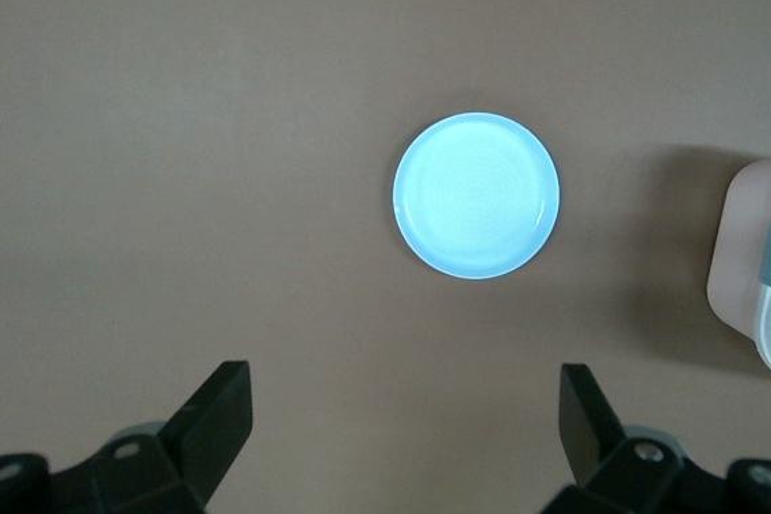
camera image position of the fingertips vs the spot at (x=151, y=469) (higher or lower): Higher
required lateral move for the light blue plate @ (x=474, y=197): Right
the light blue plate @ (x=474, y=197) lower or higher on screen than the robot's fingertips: Higher
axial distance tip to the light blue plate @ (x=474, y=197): 438 mm
